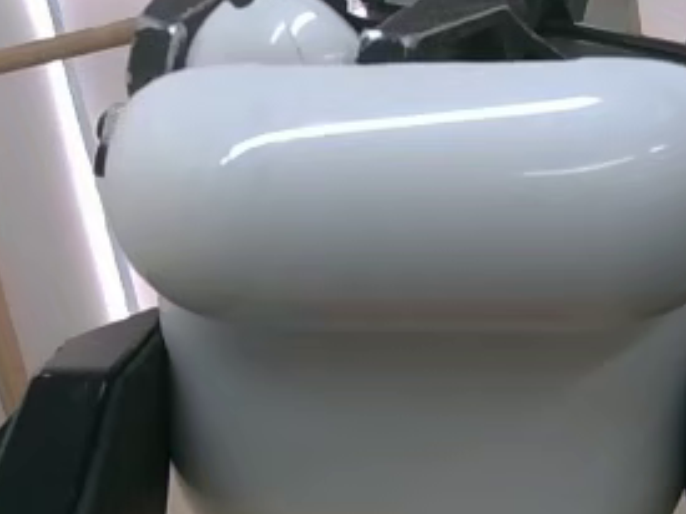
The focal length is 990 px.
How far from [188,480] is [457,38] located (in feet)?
0.21

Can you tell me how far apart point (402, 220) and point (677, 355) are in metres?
0.03

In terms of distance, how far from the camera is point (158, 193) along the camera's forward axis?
2.93 inches

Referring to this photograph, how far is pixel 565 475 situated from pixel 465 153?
34 mm

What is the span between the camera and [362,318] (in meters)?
0.08

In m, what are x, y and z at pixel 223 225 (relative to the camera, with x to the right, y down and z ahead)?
(-0.009, -0.002, 0.073)

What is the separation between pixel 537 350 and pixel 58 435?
0.133ft

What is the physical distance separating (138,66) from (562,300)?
62 millimetres

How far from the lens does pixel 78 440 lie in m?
0.07

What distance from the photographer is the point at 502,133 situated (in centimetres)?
7.2

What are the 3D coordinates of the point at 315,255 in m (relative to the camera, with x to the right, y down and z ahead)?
(-0.002, 0.000, 0.074)

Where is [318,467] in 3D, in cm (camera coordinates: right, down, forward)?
(-0.2, 2.0, 9.0)

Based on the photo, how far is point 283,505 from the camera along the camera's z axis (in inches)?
3.59

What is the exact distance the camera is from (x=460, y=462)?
3.50 inches

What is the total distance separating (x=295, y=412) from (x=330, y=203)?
2.4cm

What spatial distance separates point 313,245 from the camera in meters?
0.07

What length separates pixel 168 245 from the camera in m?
0.07

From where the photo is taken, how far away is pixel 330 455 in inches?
3.53
